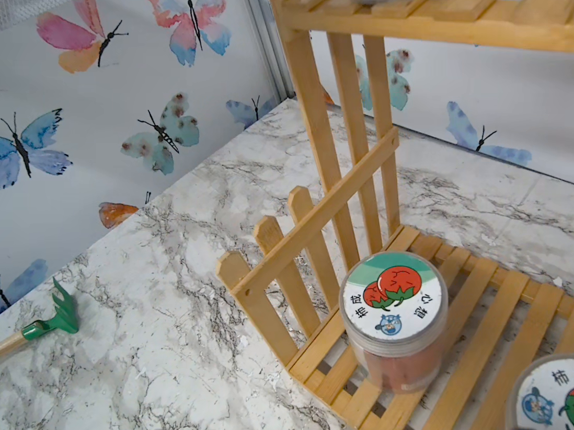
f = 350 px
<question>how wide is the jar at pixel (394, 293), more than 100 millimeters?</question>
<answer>No</answer>
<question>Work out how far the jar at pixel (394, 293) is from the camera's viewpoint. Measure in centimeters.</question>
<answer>27.0 centimeters</answer>
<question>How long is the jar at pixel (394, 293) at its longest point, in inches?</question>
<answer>4.3 inches</answer>
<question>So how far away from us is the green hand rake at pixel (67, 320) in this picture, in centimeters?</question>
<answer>44.9 centimeters</answer>
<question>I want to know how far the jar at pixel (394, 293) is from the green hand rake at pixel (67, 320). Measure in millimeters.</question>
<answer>431 millimeters</answer>
